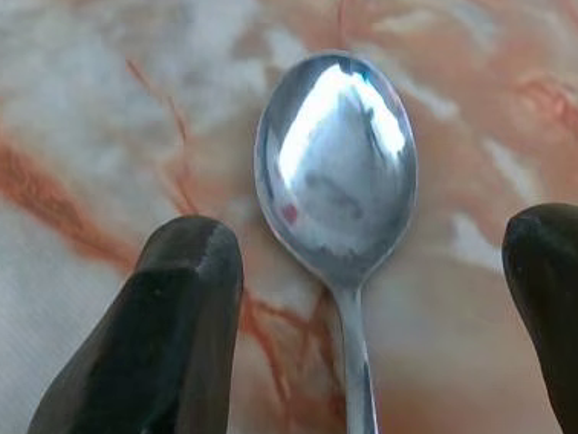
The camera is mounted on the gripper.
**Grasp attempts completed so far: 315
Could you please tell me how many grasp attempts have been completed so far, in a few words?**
315 grasp attempts

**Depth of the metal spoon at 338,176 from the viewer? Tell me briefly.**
Roughly 15.2 cm from the viewpoint.

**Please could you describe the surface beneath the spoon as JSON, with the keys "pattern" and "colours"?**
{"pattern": "marbled", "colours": ["white", "grey", "orange-brown"]}

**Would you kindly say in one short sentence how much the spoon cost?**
I'm sorry, but I can't tell the spoon's price from a photo.

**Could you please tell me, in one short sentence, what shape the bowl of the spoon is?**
The bowl of the spoon is oval.

